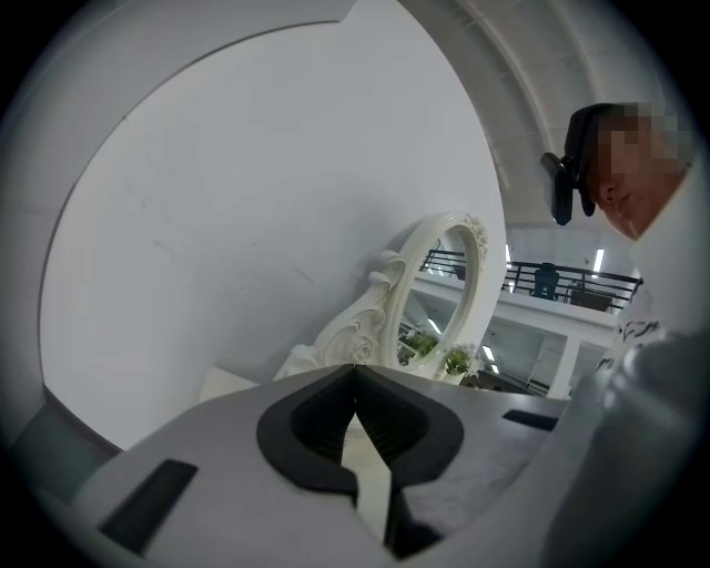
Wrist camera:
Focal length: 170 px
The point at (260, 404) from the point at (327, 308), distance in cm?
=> 34.2
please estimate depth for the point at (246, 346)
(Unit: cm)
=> 32.0
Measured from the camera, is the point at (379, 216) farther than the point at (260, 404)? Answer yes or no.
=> yes
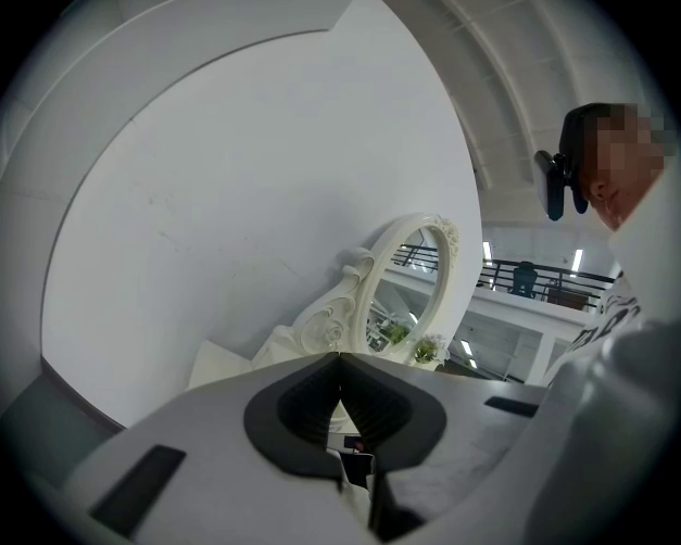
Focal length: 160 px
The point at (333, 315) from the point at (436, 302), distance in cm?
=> 58.7
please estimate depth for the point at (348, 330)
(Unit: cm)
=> 45.6
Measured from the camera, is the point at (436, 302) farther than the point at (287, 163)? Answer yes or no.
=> yes
